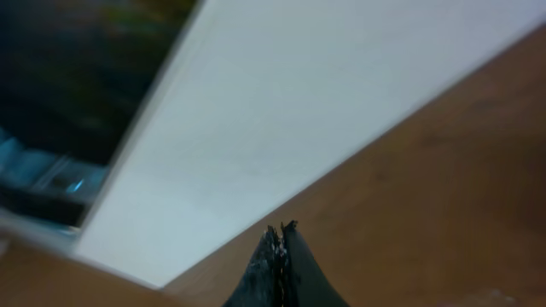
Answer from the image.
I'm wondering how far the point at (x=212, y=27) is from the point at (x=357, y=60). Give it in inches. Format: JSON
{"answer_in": 9.2}
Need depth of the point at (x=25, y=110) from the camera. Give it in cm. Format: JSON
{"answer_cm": 92.6}
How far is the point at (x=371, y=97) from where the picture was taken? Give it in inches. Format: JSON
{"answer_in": 18.7}
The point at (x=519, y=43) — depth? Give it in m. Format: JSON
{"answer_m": 0.375}
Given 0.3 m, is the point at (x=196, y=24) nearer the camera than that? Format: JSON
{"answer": false}
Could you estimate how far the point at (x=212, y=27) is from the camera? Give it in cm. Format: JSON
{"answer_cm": 43.8}
